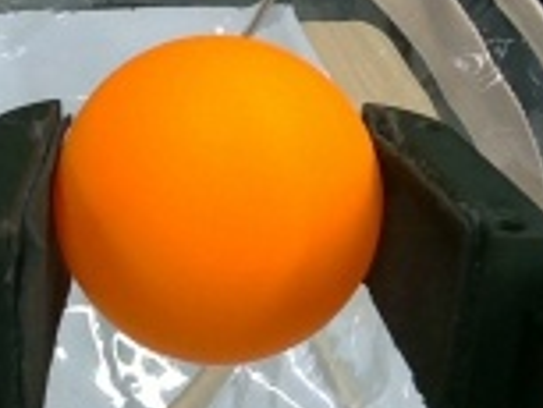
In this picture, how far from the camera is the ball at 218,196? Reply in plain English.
The camera is 8.0 cm from the ball at 218,196.
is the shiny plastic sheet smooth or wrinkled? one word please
wrinkled
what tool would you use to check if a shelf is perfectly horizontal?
a spirit level
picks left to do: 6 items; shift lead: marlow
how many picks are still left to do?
6 items
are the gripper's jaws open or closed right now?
they're closed in on something, but held well apart by it.
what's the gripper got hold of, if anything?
it's holding a plain orange ball between its jaws.
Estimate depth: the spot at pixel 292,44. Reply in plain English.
About 51.7 cm from the camera.
